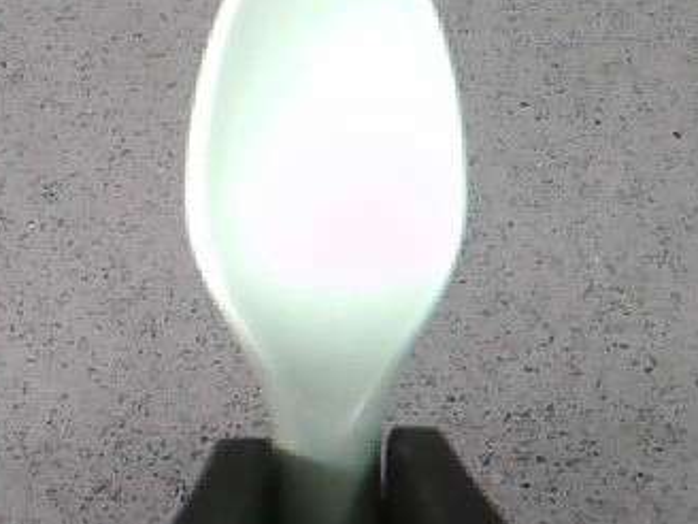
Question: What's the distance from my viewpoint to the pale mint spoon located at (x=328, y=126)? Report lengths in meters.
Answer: 0.121

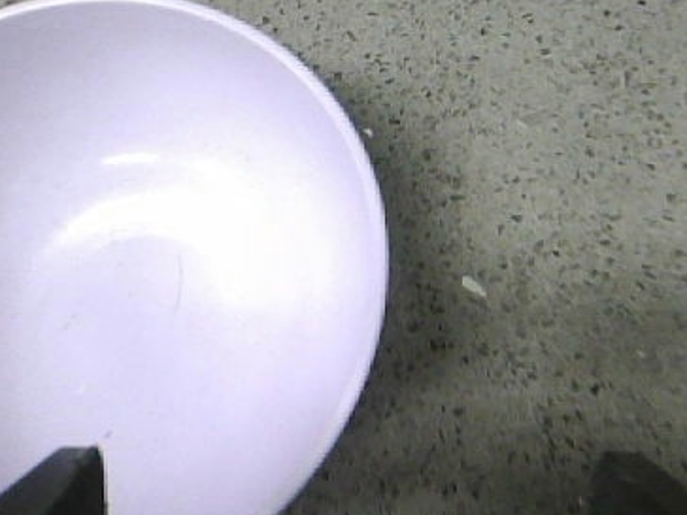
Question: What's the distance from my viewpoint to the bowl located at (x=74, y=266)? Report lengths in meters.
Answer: 0.246

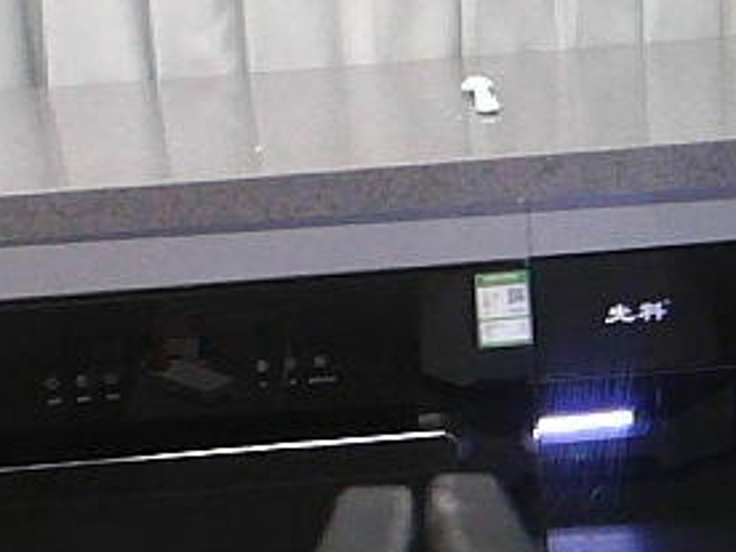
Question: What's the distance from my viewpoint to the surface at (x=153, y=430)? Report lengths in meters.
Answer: 1.079

